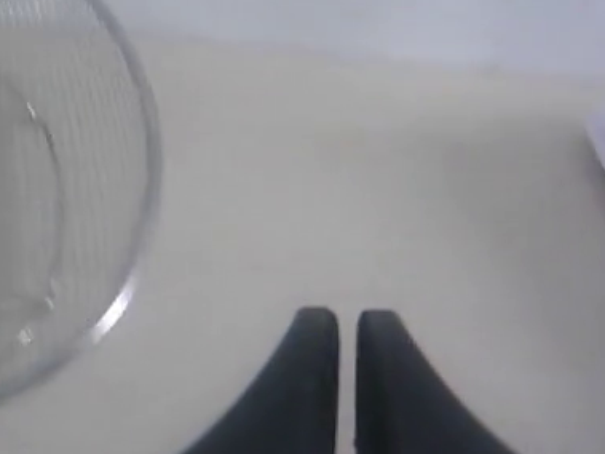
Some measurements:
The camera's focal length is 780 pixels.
Question: From this vantage point, how far off is pixel (16, 427), in meters? Leave out the unit.
Answer: 0.378

Question: Say which is more distant from the camera: pixel (476, 47) or pixel (43, 99).
Answer: pixel (476, 47)

Question: From where the camera stands, is pixel (93, 141) or pixel (535, 443) closer?
Answer: pixel (535, 443)

Question: Order pixel (569, 272) and pixel (117, 411) by distance to the camera: which is closest?
Answer: pixel (117, 411)

